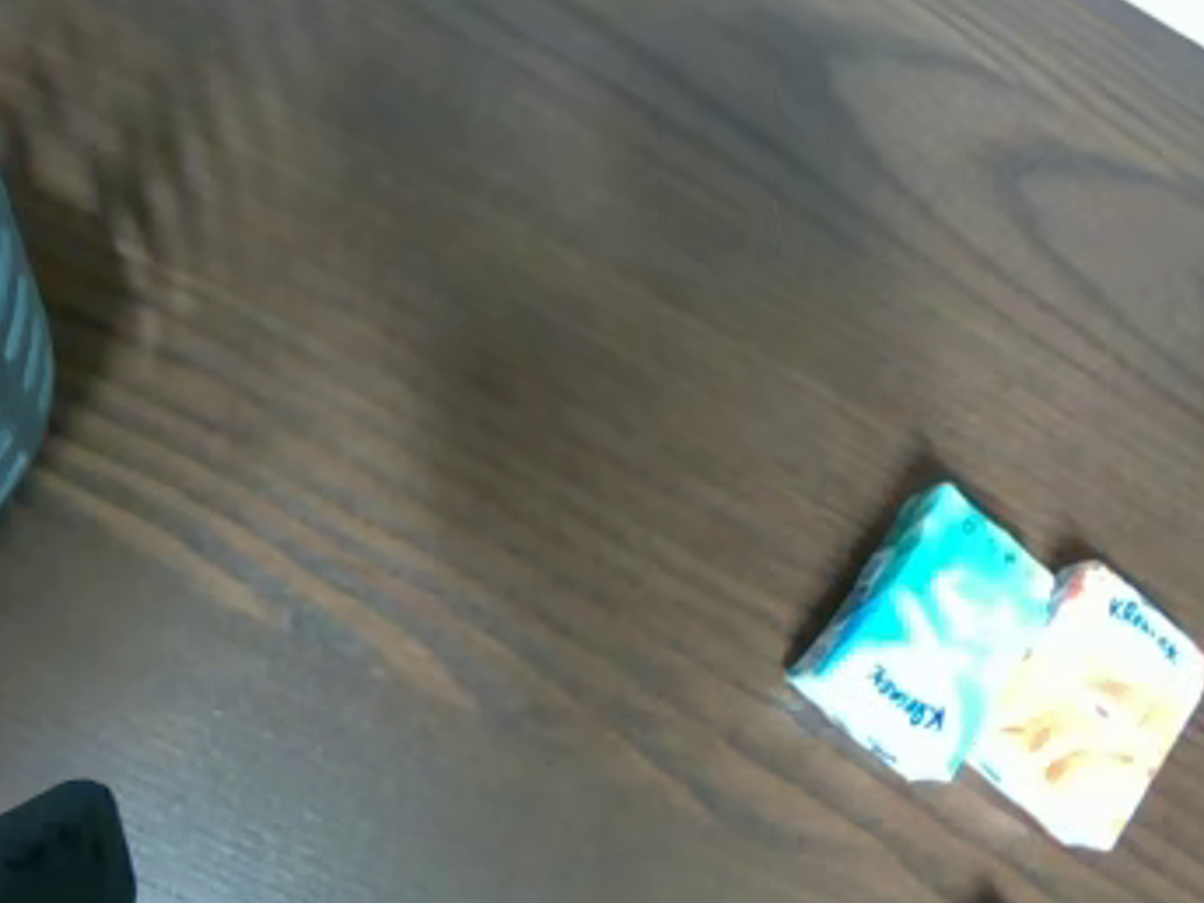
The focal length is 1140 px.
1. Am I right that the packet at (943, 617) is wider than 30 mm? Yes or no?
Yes
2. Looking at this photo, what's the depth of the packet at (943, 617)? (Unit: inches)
13.1
